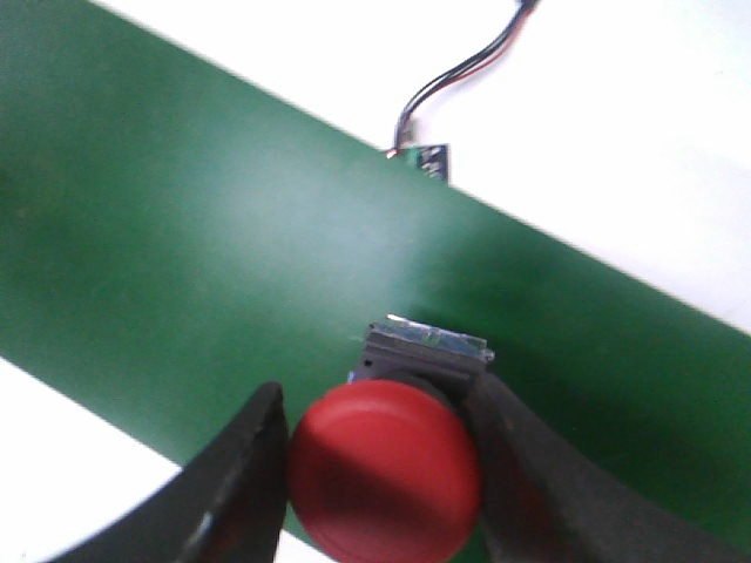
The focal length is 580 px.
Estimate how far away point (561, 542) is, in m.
0.065
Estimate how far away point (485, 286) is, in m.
0.216
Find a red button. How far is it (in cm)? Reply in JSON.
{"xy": [384, 468], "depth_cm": 9.7}
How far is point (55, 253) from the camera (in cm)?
24.5
